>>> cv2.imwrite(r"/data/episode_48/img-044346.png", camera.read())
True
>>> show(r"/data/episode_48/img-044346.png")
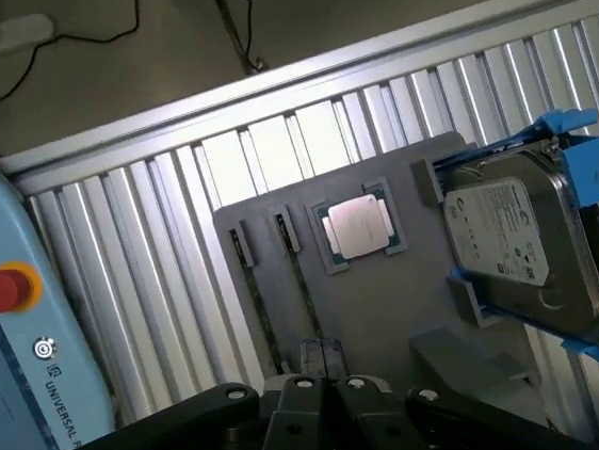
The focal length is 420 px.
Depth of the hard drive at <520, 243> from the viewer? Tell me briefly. It's 9.0 inches away.
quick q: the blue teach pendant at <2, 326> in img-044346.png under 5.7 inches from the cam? no
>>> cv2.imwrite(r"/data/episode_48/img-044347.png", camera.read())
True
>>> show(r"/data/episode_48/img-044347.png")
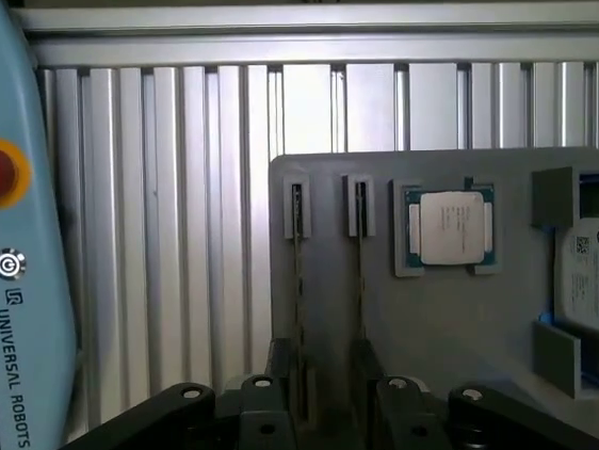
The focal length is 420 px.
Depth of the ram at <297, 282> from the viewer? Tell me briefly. Close to 10.1 inches.
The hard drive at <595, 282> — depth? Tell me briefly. It's roughly 8.8 inches from the lens.
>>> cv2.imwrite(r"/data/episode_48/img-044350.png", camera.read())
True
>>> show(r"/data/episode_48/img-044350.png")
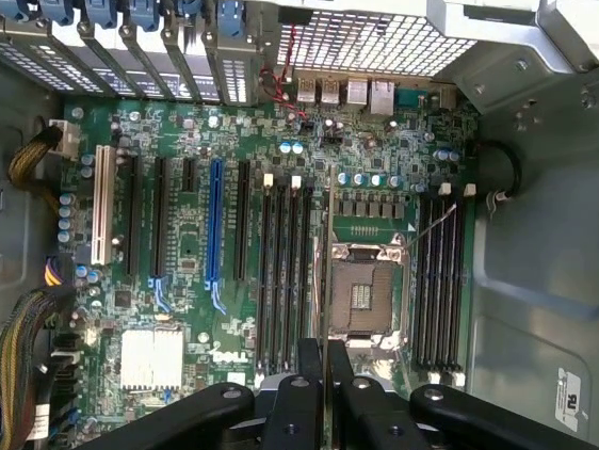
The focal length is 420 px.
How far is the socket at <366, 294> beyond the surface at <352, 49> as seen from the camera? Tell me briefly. The socket at <366, 294> sits 3.4 inches further back.
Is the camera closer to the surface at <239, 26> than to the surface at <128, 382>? yes
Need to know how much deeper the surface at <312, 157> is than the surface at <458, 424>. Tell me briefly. The surface at <312, 157> sits 9.2 inches further back.
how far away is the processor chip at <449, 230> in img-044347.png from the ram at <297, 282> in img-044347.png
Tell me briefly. I get 3.7 inches.
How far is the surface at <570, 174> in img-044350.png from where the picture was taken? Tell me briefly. Its depth is about 9.3 inches.
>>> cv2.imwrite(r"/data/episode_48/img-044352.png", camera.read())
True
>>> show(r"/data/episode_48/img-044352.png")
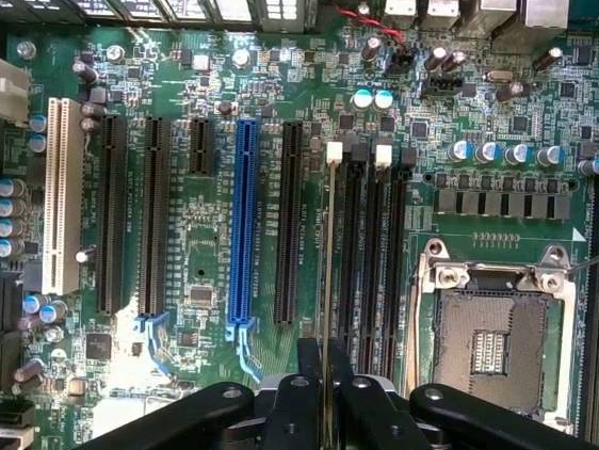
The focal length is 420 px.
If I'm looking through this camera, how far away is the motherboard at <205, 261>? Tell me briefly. 7.7 inches.
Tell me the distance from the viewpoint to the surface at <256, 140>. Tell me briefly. 7.3 inches from the camera.
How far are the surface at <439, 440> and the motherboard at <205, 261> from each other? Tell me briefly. 5.1 inches or so.
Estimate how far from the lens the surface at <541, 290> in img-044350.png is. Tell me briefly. About 10.3 inches.
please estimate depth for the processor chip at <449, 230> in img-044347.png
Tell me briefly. The processor chip at <449, 230> in img-044347.png sits about 9.7 inches away.
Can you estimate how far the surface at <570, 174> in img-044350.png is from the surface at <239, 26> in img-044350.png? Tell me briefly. Best guess: 7.8 inches.
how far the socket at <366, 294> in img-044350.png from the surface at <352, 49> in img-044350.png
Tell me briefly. Roughly 7.1 inches in a straight line.
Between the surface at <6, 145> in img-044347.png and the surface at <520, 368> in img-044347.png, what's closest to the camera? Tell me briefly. It looks like the surface at <6, 145> in img-044347.png is nearer.
